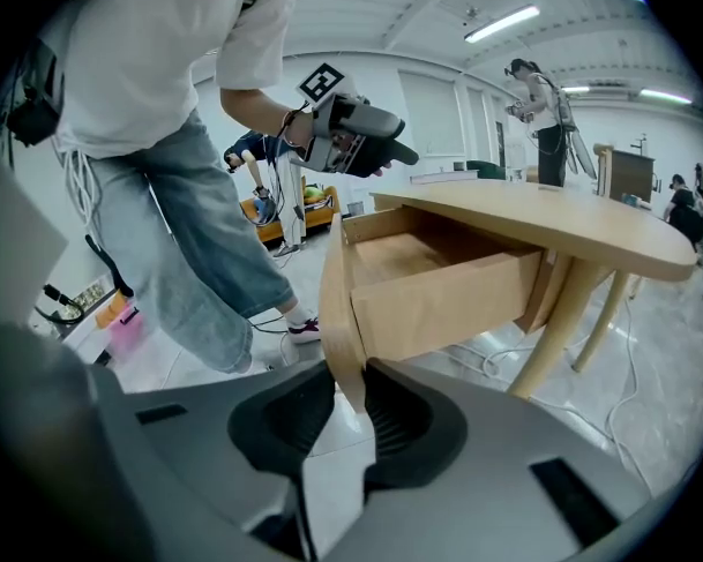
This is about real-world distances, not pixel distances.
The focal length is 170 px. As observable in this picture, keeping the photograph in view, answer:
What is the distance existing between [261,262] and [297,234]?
1.454 meters

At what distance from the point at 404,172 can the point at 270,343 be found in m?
2.999

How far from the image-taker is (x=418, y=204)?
10.52 inches

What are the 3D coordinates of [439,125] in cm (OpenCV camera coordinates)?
(166.7, -294.1, 238.2)

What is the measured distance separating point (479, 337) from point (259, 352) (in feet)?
2.781

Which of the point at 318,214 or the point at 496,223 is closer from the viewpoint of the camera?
the point at 496,223

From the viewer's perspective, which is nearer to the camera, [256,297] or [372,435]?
[372,435]

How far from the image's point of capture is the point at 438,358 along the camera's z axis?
486mm

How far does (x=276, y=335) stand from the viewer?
2.409 feet

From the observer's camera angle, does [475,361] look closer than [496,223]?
No

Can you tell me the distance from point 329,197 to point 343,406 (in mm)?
2018

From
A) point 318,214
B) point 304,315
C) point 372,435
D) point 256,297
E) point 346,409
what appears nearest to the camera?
point 372,435

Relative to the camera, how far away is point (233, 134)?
1.847 meters

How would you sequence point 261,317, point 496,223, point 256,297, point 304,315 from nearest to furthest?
point 496,223, point 256,297, point 304,315, point 261,317

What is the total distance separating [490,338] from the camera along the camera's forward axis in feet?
1.615

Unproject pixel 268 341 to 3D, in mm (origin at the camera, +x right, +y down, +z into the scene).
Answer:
(-367, 268, 712)

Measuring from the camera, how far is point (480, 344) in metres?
0.487

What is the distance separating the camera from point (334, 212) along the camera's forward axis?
1978mm

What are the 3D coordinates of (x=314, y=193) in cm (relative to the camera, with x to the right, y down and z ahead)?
(-47.9, -112.9, 206.9)

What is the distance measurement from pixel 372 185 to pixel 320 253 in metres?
1.543

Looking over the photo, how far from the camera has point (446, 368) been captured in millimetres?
457

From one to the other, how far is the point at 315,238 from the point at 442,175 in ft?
5.604

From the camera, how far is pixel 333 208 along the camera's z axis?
6.416 feet
